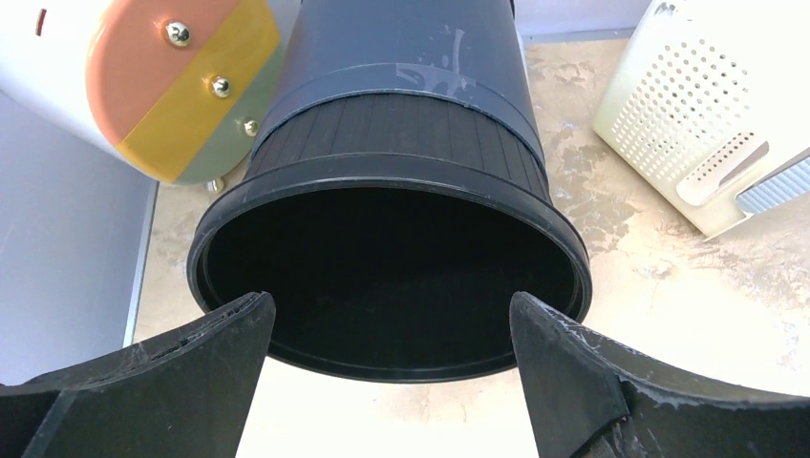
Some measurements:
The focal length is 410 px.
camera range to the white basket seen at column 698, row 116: 38.0 centimetres
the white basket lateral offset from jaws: 27.7 centimetres to the right
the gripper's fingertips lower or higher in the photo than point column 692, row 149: lower
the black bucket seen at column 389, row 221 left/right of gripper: left
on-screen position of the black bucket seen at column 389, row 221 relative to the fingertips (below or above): above
